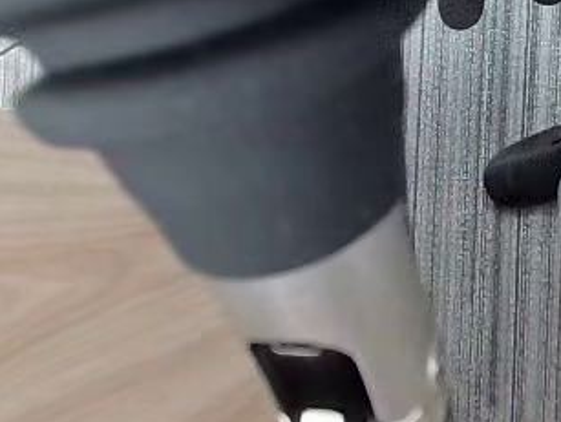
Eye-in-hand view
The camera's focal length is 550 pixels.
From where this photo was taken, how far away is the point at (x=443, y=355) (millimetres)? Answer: 591 millimetres
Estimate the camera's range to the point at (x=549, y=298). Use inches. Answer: 21.1 inches
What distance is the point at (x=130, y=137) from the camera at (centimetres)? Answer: 5.6 centimetres
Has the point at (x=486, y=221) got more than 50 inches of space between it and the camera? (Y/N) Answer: N
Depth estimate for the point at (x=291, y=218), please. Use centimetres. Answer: 6.1 centimetres
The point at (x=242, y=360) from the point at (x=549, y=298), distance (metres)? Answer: 0.306 metres
